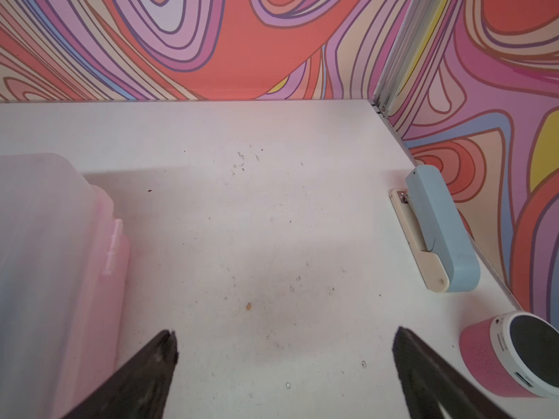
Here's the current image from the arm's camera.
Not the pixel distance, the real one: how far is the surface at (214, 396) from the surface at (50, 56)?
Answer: 55.6 centimetres
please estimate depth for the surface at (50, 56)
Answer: 40.1 centimetres
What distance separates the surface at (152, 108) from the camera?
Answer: 43.8 centimetres
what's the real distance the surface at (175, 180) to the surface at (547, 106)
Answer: 49.1 centimetres
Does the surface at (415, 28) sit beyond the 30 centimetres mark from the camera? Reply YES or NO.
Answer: YES
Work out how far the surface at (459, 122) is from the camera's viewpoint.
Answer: 39.8 centimetres
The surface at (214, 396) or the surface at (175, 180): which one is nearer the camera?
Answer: the surface at (214, 396)
